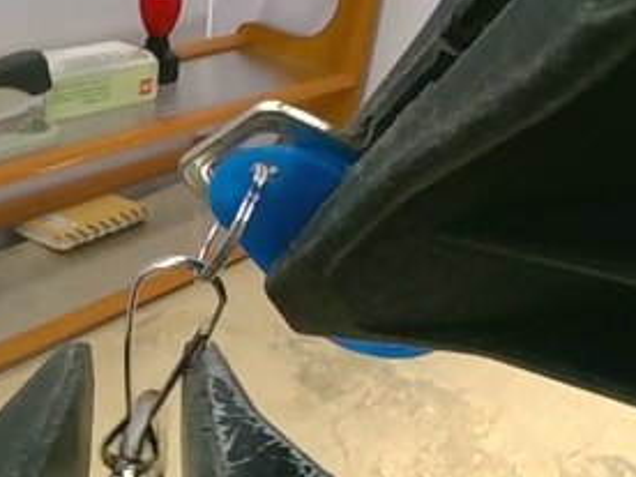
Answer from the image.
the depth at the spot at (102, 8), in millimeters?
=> It's 779 millimeters away.
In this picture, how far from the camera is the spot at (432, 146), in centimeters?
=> I'd say 8.7 centimeters.
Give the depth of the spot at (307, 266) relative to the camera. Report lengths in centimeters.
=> Looks like 11.4 centimeters.
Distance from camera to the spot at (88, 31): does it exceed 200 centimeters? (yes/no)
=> No
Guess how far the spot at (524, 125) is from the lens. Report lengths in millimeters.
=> Looks like 77 millimeters.
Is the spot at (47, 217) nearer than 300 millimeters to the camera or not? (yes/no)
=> No
